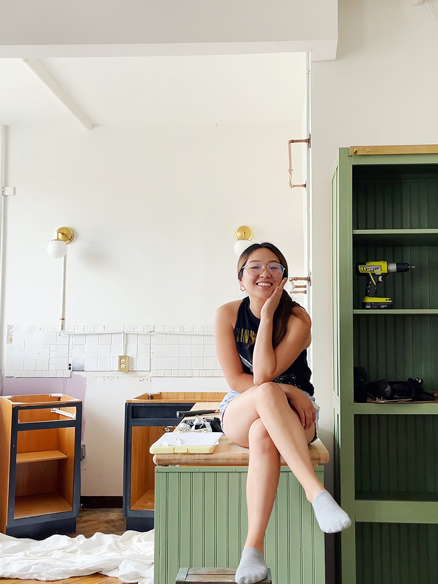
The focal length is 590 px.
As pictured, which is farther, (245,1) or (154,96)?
(154,96)

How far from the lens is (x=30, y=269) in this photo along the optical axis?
459 centimetres

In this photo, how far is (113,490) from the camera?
4.43 meters

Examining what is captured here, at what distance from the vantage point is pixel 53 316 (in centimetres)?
455

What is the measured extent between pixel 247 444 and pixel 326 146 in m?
1.49

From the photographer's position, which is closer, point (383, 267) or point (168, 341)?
point (383, 267)

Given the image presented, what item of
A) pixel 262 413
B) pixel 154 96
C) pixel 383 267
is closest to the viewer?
pixel 262 413

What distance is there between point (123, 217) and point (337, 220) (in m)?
2.38

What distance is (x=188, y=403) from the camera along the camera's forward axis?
13.1ft

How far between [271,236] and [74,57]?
75.4 inches

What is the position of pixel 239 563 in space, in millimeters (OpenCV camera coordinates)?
(71, 932, 2051)

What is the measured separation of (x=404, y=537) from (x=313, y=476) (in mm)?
948

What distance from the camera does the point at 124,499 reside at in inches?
152

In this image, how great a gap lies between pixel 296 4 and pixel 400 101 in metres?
0.69

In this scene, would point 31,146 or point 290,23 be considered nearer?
point 290,23

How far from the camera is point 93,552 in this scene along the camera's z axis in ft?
11.1

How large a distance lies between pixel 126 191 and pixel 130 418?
5.79ft

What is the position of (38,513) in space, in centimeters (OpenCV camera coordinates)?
(-115, 141, 378)

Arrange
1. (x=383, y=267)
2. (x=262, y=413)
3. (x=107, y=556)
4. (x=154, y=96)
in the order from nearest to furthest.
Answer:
1. (x=262, y=413)
2. (x=383, y=267)
3. (x=107, y=556)
4. (x=154, y=96)

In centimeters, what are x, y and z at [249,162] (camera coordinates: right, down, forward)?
(24, -100, 455)

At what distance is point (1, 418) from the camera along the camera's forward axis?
4.07m

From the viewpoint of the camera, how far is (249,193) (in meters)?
4.53

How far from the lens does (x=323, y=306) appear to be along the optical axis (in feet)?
9.48
